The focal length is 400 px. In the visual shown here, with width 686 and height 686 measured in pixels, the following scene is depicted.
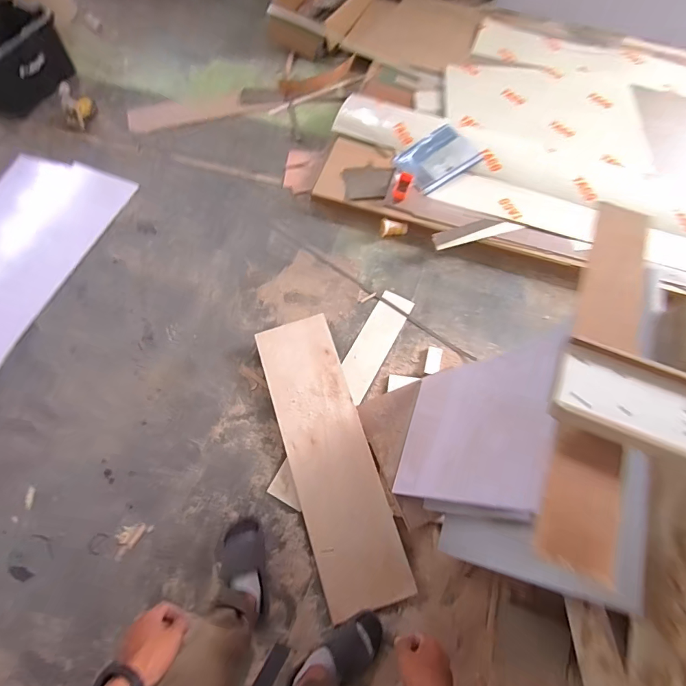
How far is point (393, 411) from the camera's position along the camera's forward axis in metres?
1.290

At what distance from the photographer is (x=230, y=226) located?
165.1 cm

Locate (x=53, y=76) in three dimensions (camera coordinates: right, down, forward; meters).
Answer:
(-1.399, -1.290, 1.942)

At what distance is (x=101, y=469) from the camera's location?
1.215 meters

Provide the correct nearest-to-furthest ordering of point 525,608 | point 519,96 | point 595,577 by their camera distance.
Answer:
point 595,577
point 525,608
point 519,96

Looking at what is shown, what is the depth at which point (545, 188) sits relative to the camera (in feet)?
5.168

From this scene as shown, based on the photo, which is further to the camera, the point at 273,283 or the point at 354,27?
the point at 354,27

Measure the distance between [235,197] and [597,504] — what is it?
1.653m

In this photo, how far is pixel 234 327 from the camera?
57.26 inches

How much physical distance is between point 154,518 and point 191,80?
2.028 meters

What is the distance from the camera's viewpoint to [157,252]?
5.161ft

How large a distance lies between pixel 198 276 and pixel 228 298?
5.97 inches

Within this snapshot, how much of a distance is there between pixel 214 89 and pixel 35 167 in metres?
0.892

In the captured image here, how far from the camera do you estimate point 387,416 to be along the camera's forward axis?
1270 mm

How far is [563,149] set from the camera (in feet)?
5.384

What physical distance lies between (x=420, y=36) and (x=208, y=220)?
142.5 cm

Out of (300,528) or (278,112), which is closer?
(300,528)

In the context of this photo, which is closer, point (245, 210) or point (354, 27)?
point (245, 210)

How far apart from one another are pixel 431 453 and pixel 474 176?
114.4cm

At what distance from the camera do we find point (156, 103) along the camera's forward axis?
2004 mm

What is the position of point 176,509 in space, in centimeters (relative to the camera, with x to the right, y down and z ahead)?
(-49.5, 49.5, 119.5)

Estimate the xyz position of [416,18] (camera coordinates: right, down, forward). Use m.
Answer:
(0.377, -1.675, 2.070)

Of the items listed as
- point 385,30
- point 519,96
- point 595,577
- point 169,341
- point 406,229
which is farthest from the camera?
point 385,30
